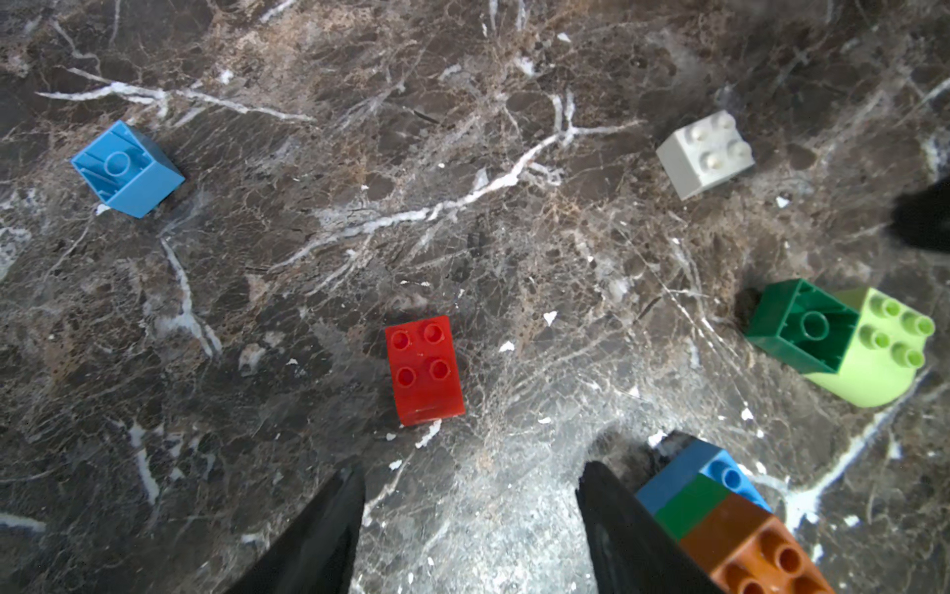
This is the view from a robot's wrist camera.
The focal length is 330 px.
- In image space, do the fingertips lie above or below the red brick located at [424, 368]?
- below
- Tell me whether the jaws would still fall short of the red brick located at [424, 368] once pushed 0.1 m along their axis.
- nope
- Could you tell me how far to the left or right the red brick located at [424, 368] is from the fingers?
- 2.0 cm left
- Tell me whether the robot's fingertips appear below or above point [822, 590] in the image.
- above
